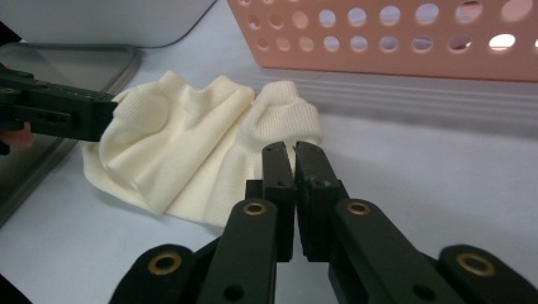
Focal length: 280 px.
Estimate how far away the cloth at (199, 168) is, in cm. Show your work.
Actual size ≈ 7.2 cm
Edges: (196, 220), (206, 86)
Apparent size = √((206 − 196)² + (220 − 86)²) = 134 px
Depth = focal length × actual size / apparent size = 280 × 7.2 / 134 = 15.0 cm
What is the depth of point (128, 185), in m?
0.14
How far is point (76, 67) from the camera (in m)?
0.29
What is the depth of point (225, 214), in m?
0.11
